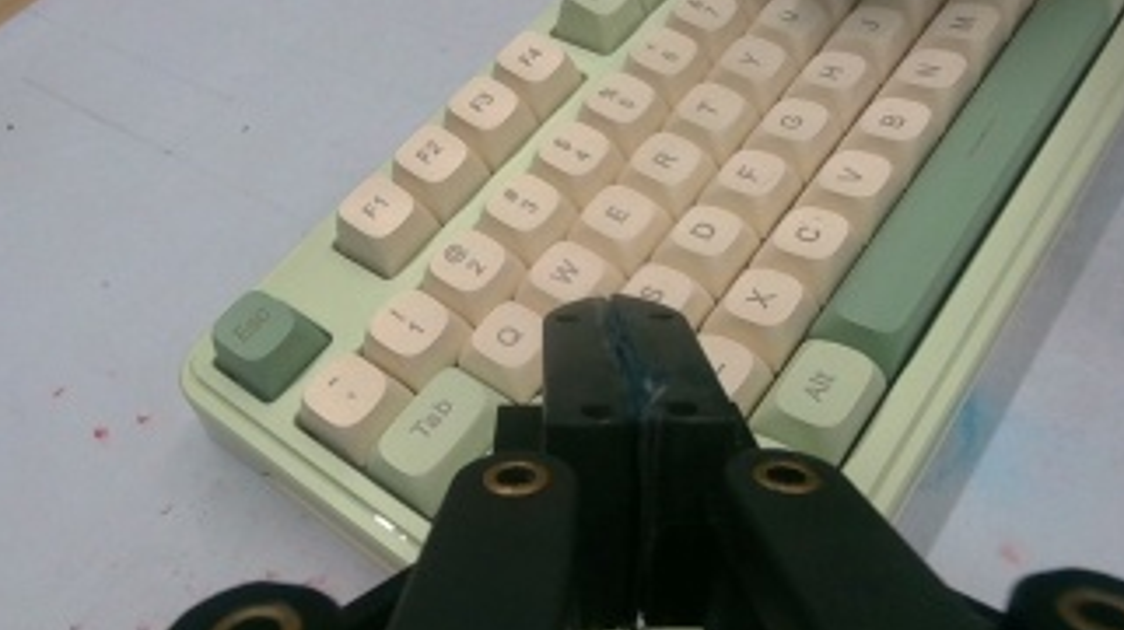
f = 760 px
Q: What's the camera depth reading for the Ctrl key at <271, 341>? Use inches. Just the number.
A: 6.1
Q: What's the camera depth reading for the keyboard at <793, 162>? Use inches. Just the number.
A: 6.6
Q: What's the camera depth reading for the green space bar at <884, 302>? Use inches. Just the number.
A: 5.7
